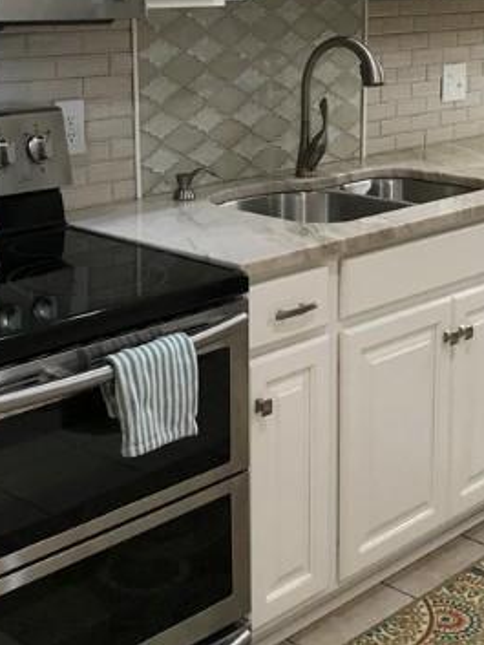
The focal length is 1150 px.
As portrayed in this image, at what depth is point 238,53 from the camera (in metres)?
2.90

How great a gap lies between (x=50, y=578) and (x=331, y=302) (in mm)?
835

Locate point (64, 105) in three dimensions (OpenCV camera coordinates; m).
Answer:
(-0.40, -0.48, 2.53)

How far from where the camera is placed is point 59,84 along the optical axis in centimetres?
252

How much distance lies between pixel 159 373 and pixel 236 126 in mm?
1145

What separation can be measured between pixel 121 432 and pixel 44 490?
0.54ft

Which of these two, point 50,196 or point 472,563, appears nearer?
point 50,196

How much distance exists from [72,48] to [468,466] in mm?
1414

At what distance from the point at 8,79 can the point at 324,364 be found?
90cm

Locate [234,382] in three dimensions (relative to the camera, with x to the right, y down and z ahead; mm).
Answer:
(-14, 112, 2196)

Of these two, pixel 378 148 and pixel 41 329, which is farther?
pixel 378 148

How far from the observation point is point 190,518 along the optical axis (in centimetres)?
217

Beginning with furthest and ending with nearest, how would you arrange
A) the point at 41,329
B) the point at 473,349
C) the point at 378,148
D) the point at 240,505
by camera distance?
1. the point at 378,148
2. the point at 473,349
3. the point at 240,505
4. the point at 41,329

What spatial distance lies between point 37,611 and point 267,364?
66 centimetres

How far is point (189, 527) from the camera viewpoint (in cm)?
217

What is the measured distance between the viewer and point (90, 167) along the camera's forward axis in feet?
8.60

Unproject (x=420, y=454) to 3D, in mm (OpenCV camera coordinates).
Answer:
(422, 307, 2761)

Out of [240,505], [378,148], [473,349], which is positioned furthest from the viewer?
[378,148]

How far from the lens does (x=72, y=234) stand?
2430 mm

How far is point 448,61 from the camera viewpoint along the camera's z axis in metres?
3.57

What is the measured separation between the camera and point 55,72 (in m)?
2.50

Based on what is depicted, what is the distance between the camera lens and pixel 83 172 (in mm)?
2610

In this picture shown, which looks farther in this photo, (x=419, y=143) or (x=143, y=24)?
(x=419, y=143)
